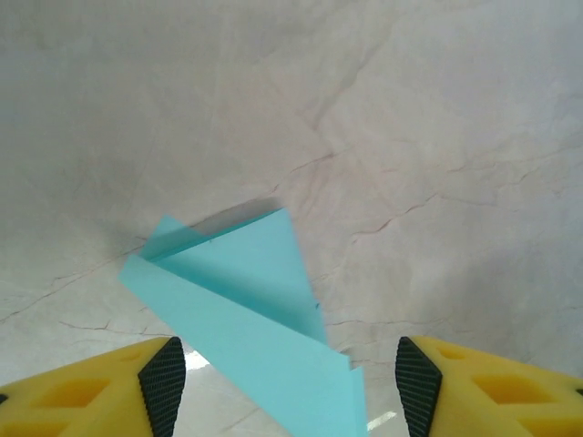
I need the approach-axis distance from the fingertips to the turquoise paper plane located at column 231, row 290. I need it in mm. 68 millimeters.
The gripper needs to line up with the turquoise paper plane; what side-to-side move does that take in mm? 26 millimeters left.
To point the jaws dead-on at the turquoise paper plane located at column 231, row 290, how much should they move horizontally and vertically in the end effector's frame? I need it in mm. 26 millimeters left, 31 millimeters down.
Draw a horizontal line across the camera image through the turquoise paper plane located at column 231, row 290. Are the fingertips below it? Yes.
